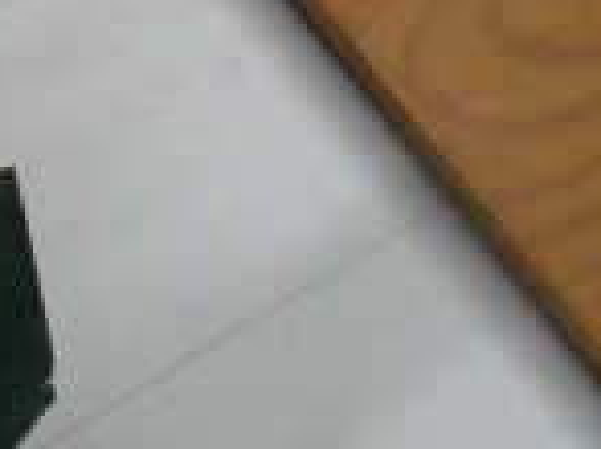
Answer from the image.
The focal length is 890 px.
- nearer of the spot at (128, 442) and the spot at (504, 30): the spot at (128, 442)
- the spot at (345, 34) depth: 21 centimeters
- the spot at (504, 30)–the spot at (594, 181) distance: 5 centimeters
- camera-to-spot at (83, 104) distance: 20 centimeters
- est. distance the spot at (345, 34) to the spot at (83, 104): 6 centimeters
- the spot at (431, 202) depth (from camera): 21 centimeters
